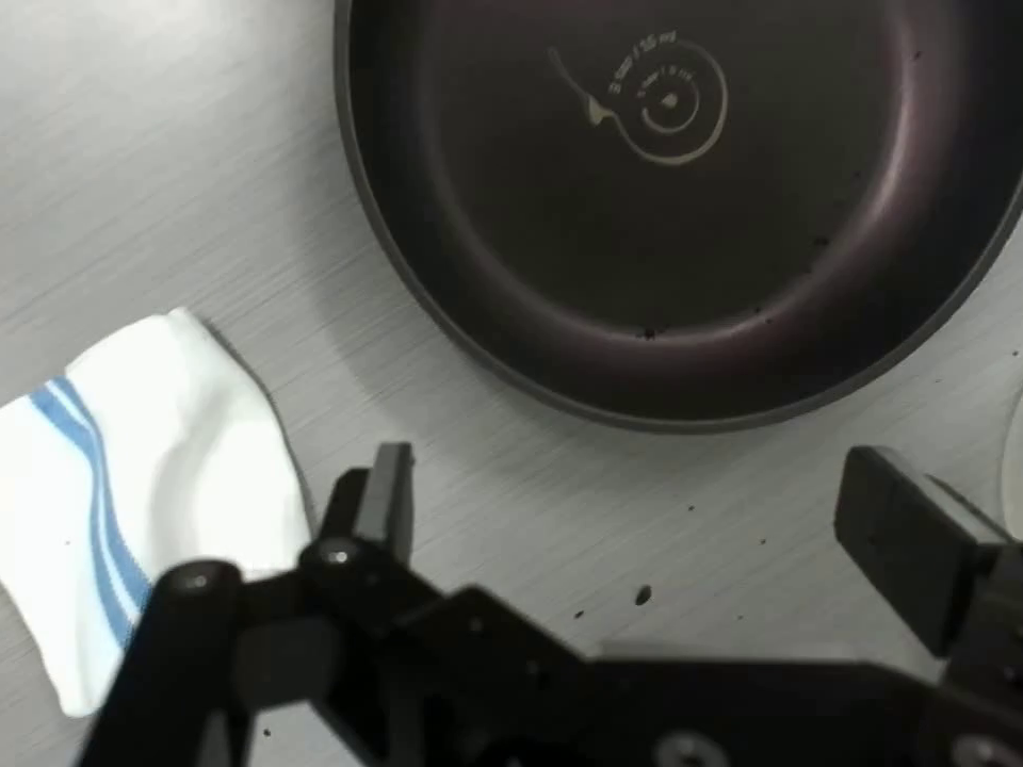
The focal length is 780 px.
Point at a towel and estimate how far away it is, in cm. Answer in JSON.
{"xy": [122, 477], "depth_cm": 33.4}
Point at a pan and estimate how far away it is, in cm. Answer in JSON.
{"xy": [695, 188], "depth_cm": 38.5}
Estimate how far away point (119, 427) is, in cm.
33.9
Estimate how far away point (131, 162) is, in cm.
36.3
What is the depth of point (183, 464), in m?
0.353
